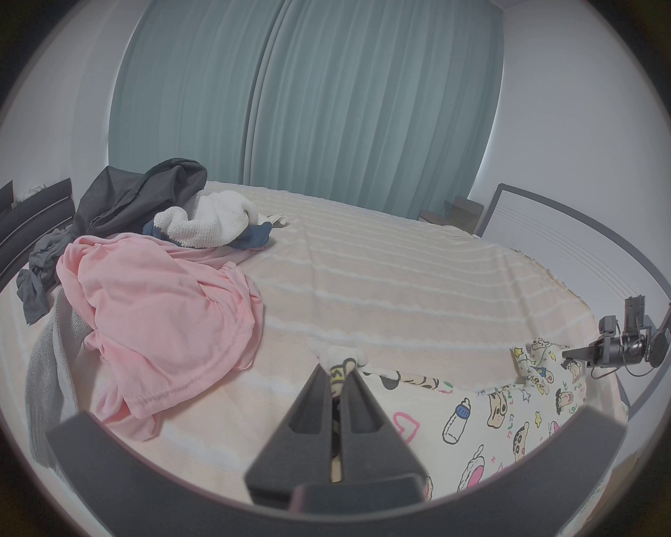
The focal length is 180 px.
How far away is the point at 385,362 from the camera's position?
0.201 metres

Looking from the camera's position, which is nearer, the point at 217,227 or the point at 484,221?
the point at 217,227

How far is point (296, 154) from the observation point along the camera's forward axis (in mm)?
1068

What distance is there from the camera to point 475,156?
1095mm

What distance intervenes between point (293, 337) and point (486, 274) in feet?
2.166

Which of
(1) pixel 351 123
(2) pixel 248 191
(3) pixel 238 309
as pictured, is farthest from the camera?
(1) pixel 351 123

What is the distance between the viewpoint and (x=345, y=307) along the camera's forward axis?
273 mm

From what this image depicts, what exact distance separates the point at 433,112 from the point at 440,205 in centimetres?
74.4

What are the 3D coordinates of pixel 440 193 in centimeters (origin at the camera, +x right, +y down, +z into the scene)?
(88.7, -63.1, 131.9)

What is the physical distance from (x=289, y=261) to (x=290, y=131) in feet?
3.615

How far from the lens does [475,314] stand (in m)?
0.326

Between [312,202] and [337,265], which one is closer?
[337,265]

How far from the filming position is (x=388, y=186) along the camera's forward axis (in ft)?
3.951

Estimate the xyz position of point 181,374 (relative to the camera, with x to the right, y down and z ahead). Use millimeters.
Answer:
(-127, 88, 109)

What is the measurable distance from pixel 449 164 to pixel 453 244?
933mm

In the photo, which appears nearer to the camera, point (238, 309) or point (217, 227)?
point (238, 309)

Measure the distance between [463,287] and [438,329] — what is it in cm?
23.2

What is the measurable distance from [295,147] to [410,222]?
877 millimetres

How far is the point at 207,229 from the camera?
0.668 ft

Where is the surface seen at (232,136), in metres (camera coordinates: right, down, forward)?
(-0.691, -0.888, 0.950)

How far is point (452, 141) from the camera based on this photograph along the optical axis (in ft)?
3.487

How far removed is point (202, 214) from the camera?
0.210m

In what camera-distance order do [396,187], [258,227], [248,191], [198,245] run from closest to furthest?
[198,245], [258,227], [248,191], [396,187]
